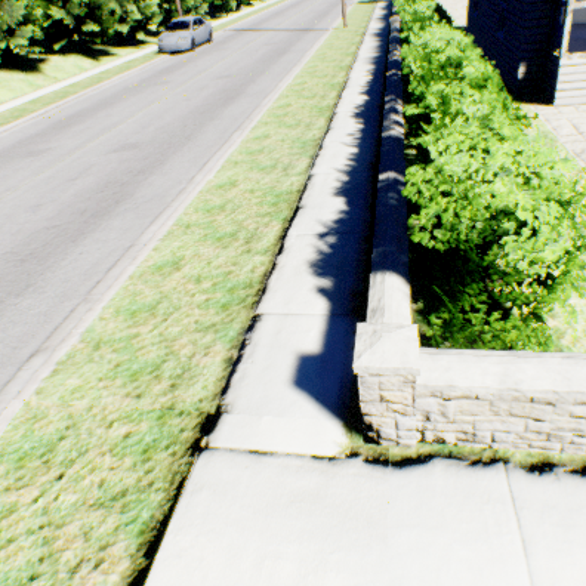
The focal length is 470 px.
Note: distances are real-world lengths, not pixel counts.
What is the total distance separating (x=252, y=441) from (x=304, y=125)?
875cm

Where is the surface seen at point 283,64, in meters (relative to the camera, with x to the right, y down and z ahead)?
(-0.39, -9.53, 18.71)

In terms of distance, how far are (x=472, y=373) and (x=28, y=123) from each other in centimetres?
1705

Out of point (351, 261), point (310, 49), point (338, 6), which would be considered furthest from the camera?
point (338, 6)

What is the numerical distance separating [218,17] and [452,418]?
2049 inches

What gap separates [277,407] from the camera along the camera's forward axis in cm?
427

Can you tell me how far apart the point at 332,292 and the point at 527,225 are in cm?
259

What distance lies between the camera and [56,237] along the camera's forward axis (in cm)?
790

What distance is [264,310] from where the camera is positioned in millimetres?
5407

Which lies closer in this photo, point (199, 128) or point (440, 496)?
point (440, 496)

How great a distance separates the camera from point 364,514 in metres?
3.42

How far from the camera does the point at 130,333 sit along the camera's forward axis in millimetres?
5370

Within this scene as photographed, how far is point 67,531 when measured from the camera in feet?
11.9

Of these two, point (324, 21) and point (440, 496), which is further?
point (324, 21)

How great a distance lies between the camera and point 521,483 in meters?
3.44

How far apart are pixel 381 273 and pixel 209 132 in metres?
8.98

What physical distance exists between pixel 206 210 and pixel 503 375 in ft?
18.5

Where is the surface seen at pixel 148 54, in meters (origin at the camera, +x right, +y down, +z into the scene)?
(-8.44, -14.06, 26.39)

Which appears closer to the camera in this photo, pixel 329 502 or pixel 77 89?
pixel 329 502

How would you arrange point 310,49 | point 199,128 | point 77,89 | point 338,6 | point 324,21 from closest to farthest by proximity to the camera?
1. point 199,128
2. point 77,89
3. point 310,49
4. point 324,21
5. point 338,6

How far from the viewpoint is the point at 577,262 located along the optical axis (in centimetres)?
353

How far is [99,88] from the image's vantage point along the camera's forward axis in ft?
64.0

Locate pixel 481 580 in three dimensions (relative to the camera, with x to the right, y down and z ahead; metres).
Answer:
(1.13, 1.69, 3.02)
